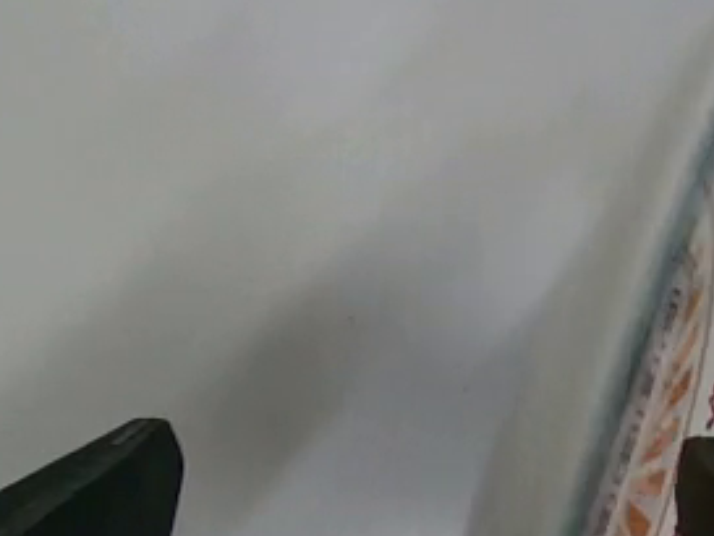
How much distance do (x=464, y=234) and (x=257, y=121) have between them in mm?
109

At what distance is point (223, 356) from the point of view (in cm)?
41.1

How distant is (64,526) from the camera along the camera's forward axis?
112 millimetres

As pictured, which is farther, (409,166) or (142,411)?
(409,166)

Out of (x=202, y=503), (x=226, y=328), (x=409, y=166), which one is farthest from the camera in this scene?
(x=409, y=166)

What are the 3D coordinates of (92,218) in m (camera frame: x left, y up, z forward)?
(0.100, 0.018, 0.407)

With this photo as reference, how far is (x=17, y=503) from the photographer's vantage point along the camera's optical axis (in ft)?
0.369

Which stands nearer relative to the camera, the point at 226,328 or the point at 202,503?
the point at 202,503

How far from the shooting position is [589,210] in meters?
0.529

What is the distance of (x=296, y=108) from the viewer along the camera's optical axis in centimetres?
46.8

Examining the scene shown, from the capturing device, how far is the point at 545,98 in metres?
0.541

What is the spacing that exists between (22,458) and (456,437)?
7.11 inches

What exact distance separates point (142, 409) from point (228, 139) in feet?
0.405

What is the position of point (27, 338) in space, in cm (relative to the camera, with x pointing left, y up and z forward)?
(11.7, -2.6, 38.0)

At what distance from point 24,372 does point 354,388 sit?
0.430 ft

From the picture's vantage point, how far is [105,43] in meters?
0.435

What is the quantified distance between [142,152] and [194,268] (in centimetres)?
5.1

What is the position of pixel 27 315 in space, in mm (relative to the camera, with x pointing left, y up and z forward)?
(118, -18, 383)

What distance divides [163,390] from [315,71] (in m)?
0.167

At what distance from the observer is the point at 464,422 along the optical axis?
454 millimetres

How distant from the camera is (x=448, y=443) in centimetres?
44.7

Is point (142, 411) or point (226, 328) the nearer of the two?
point (142, 411)

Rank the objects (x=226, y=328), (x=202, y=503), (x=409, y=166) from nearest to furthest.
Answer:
(x=202, y=503), (x=226, y=328), (x=409, y=166)
